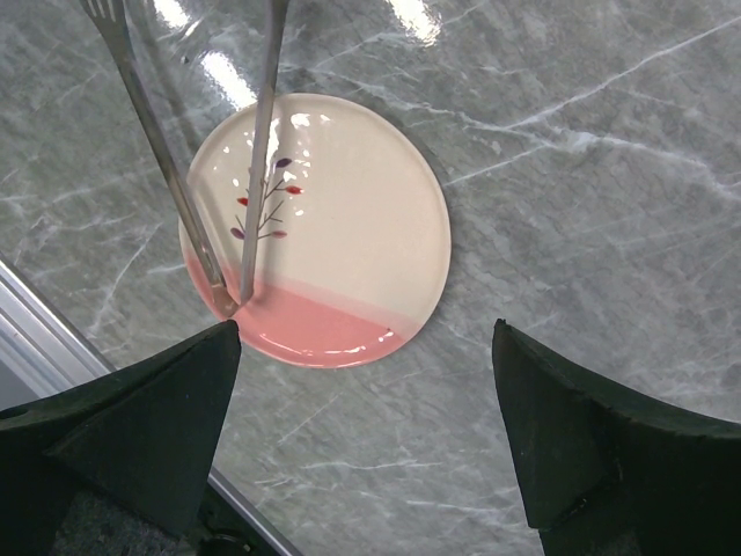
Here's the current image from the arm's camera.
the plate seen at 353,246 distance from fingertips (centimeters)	20
